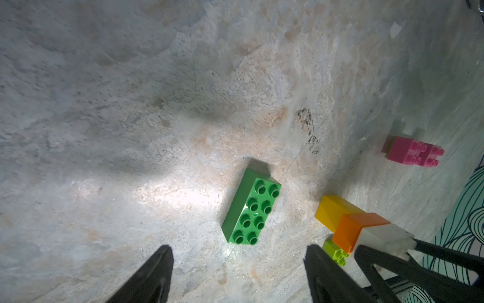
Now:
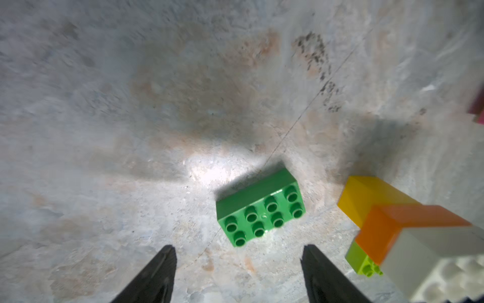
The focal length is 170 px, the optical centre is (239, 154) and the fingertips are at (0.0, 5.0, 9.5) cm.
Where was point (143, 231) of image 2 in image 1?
[176, 254]
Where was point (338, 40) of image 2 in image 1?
[318, 112]
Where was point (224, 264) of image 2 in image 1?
[235, 276]
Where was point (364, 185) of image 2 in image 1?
[332, 201]
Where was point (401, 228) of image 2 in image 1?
[361, 228]
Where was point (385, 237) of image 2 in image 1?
[353, 235]
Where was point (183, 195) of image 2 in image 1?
[213, 219]
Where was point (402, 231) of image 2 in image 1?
[362, 230]
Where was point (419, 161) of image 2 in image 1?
[360, 183]
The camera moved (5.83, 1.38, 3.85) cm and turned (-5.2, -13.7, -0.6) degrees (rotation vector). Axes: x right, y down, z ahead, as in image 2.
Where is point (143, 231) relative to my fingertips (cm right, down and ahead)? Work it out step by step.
Match in image 1: (176, 254)
Lens distortion: small
With the camera's turn undone = (176, 254) rotated by (5.2, 13.7, 0.6) degrees = (220, 229)
Parallax in x = 220 - 143 = 77 px
Pixels from centre = 220 - 239 = -19 px
Depth = (focal length × move right - pixels from centre × move ahead) / parallax = (170 × 5.83 - (-19) × 3.85) / 77 = (991.1 - (-73.15)) / 77 = 1064.25 / 77 = 13.8 cm
Right of the camera ≈ -7.8 cm
Down from the camera ≈ 5.8 cm
From the fingertips = (right, down, depth) - fingertips = (-7.8, 5.8, 13.8) - (0.0, 5.0, 9.5) = (-7.8, 0.8, 4.3) cm
Between the fingers? no
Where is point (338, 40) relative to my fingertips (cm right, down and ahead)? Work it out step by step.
Match in image 1: (318, 112)
Lens distortion: small
With the camera's turn undone = (318, 112) rotated by (5.2, 13.7, 0.6) degrees = (379, 88)
Parallax in y = 88 - 40 = 48 px
Pixels from centre = 88 - 154 = -66 px
Depth = (focal length × move down - pixels from centre × move ahead) / parallax = (170 × 1.38 - (-66) × 3.85) / 48 = (234.6 - (-254.1)) / 48 = 488.7 / 48 = 10.2 cm
Right of the camera ≈ 6.0 cm
Down from the camera ≈ -6.5 cm
From the fingertips = (right, down, depth) - fingertips = (6.0, -6.5, 10.2) - (0.0, 5.0, 9.5) = (6.0, -11.5, 0.7) cm
Between the fingers? no
